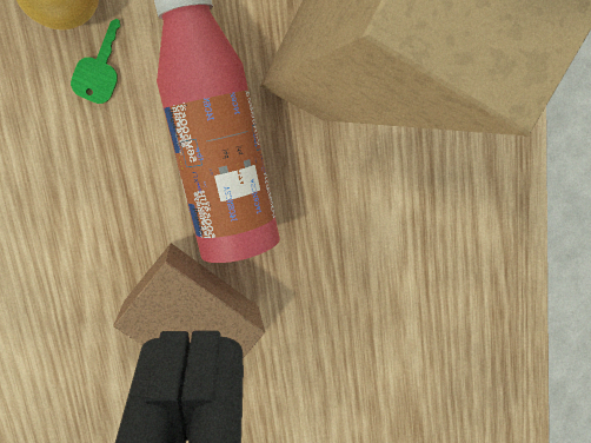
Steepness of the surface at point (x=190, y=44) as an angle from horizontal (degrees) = 22
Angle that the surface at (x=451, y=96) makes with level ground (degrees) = 89
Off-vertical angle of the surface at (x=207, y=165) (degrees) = 73
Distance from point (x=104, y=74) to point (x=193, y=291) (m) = 0.136
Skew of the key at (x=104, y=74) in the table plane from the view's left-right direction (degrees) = 65
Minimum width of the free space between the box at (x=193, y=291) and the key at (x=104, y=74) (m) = 0.095
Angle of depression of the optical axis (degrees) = 73
